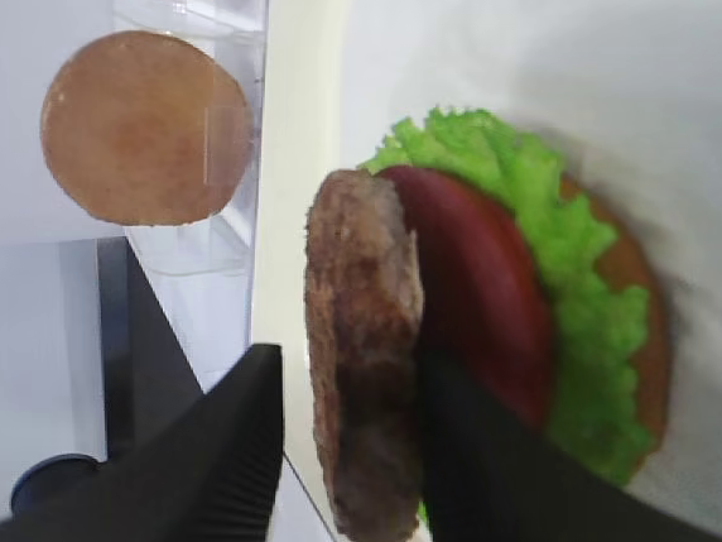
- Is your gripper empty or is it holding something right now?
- Your gripper is holding a browned meat patty.
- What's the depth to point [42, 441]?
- Around 129.4 centimetres.
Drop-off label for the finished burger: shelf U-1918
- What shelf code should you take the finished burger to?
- Shelf U-1918
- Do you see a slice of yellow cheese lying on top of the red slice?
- No, there's no cheese there.
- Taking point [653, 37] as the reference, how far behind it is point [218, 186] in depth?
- Around 19.5 centimetres.
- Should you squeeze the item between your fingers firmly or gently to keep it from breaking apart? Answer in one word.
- Gently
